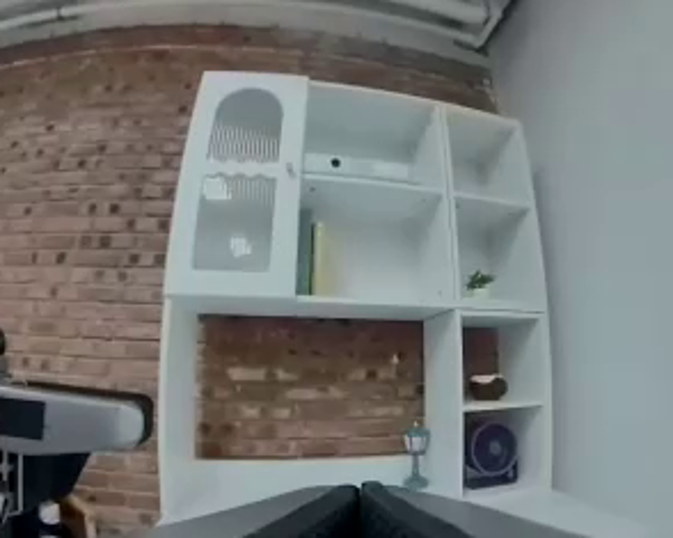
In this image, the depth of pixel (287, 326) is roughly 44.8 in.
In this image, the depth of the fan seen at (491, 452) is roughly 33.0 in.
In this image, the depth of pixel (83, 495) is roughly 34.8 in.
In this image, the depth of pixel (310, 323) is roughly 45.3 in.
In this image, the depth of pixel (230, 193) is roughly 34.7 in.
